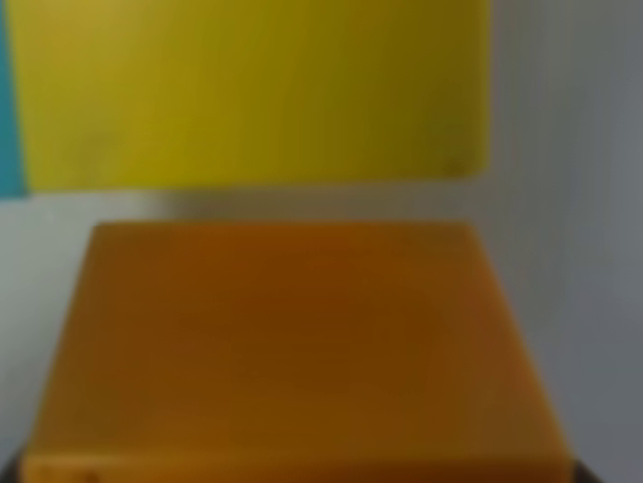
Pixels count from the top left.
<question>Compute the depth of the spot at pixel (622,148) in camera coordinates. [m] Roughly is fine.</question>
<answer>0.14 m.</answer>
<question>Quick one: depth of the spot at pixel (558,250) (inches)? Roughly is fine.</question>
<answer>6 in.</answer>
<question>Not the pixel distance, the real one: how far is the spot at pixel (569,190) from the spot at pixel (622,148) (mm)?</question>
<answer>8 mm.</answer>
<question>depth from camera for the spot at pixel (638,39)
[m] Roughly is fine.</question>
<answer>0.14 m.</answer>
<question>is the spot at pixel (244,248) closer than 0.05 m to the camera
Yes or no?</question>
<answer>No.</answer>
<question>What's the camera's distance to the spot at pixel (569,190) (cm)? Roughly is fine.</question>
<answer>14 cm.</answer>
